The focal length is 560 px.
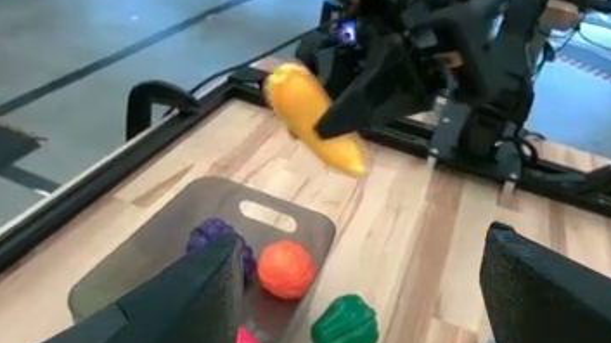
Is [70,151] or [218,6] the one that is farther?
[218,6]

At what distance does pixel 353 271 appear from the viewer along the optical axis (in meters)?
0.567

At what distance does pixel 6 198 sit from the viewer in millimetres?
1876

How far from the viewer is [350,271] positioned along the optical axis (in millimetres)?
566

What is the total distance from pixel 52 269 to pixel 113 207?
102mm

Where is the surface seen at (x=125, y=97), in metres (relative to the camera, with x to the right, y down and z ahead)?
(-0.843, -0.345, 2.617)

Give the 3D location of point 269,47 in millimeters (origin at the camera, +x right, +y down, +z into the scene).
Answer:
(-225, -765, 3448)

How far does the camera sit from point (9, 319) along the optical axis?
447 mm

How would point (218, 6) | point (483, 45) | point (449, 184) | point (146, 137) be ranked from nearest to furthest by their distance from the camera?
point (483, 45), point (146, 137), point (449, 184), point (218, 6)

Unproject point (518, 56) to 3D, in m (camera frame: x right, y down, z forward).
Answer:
(0.254, -0.137, 0.662)

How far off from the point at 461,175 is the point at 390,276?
0.827 ft

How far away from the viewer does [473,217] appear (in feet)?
2.238

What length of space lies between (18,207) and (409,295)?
1.665 metres

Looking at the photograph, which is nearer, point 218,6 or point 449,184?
point 449,184

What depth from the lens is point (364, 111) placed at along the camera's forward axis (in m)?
0.367

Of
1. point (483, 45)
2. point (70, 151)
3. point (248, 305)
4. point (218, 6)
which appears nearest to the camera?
point (483, 45)

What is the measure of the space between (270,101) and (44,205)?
308 mm

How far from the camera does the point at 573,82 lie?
3780mm

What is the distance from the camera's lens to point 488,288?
0.336 feet

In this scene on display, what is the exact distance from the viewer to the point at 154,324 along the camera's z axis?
2.70 inches

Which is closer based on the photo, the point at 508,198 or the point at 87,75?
the point at 508,198

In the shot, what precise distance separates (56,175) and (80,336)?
214.4 cm

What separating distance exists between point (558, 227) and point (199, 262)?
692 mm
